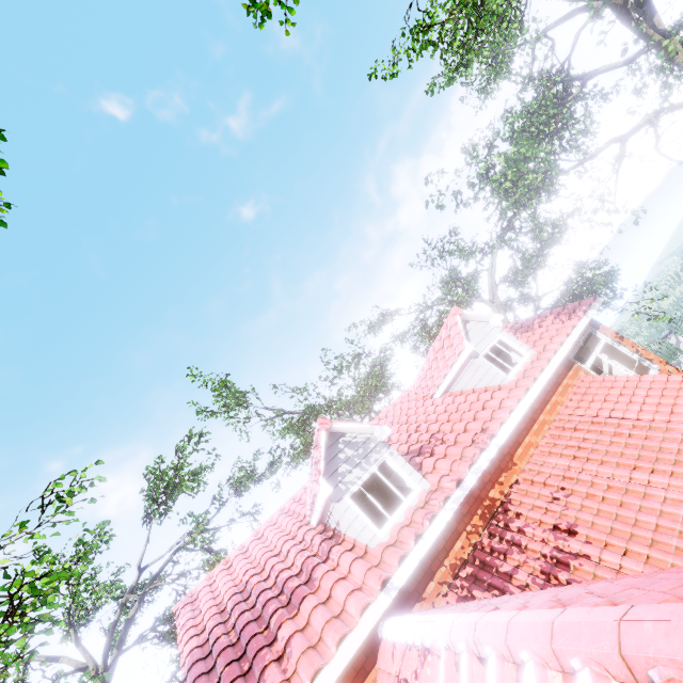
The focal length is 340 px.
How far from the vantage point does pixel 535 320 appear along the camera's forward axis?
13477 mm

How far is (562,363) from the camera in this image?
10844mm

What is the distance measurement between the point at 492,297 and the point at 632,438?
621 inches

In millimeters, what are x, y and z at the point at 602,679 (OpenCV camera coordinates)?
(1368, 1771, 1791)

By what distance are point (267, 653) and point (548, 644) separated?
5922 millimetres

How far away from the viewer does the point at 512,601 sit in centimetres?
422

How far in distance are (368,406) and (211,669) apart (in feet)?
48.5

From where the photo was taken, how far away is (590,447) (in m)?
8.04

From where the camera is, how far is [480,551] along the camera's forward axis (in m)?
7.11

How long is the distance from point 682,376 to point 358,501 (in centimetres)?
874

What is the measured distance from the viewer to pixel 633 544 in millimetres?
5824

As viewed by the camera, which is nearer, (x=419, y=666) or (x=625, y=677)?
(x=625, y=677)

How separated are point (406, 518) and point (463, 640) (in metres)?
4.25

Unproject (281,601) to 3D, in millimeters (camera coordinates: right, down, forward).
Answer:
(-1274, 5490, 7215)

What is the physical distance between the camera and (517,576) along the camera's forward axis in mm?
6254

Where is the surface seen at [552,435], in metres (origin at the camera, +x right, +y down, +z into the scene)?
(5.56, 2.49, 9.02)

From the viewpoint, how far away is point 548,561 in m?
6.31

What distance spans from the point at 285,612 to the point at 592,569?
568cm

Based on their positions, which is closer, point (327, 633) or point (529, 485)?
point (327, 633)

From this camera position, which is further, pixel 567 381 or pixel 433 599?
pixel 567 381

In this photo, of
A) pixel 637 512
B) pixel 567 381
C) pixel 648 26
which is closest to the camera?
pixel 637 512

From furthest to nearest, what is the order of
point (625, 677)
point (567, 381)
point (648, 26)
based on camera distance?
1. point (648, 26)
2. point (567, 381)
3. point (625, 677)

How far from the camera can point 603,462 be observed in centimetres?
759
